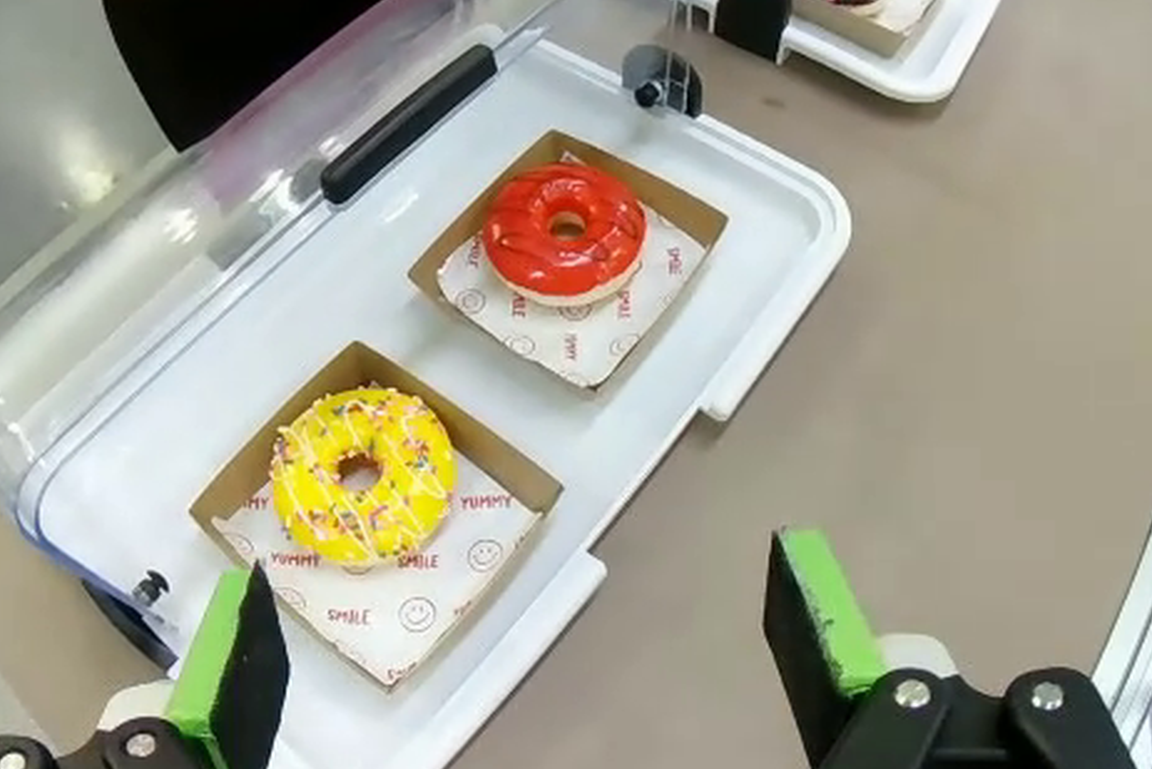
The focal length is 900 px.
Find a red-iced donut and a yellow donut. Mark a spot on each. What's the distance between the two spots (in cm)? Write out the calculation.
Red-iced donut: at (566, 225), depth ~ 53.4 cm
Yellow donut: at (389, 429), depth ~ 44.3 cm
Offset in the image plane ~ 14.3 cm
Depth offset = 53.4 - 44.3 = 9.1 cm
Distance = sqrt(offset in the image plane**2 + depth offset**2) = sqrt(14.3**2 + 9.1**2) = 16.9 cm
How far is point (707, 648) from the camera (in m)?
0.409
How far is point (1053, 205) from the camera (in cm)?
54.6
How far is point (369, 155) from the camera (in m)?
0.330
